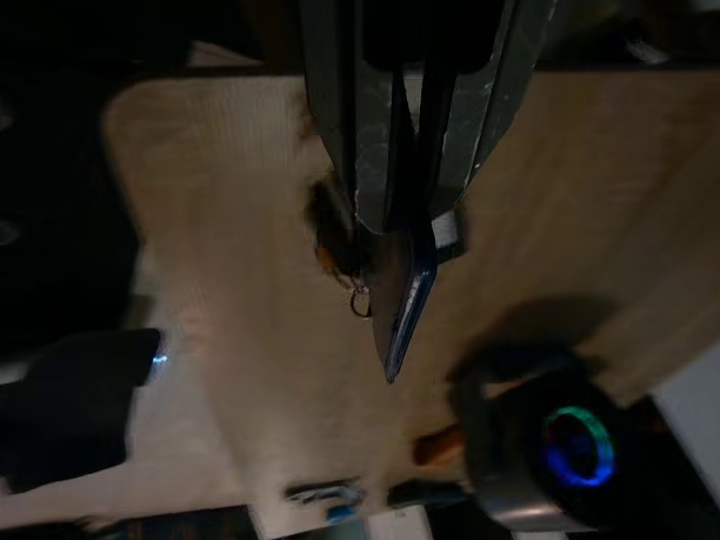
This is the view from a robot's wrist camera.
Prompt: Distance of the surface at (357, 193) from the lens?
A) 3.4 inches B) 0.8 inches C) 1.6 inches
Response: A)

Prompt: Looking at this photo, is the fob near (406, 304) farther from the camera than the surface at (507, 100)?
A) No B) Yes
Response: B)

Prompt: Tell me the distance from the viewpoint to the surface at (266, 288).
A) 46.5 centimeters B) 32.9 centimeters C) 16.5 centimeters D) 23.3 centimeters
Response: B)

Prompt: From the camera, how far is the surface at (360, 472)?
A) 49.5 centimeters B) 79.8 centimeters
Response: B)

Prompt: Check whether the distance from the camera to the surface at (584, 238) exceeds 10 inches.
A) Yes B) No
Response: A)

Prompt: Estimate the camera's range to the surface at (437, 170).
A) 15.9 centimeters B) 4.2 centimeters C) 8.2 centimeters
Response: C)

